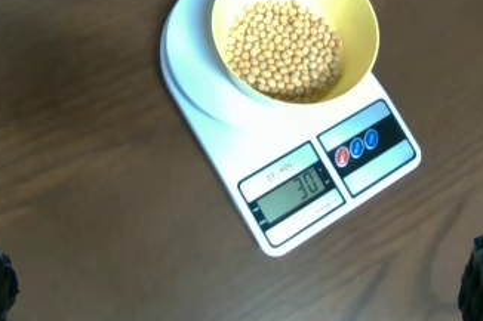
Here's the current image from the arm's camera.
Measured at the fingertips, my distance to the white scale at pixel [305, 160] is 28cm.
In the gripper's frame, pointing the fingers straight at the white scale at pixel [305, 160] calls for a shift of 5cm to the right and 13cm down.
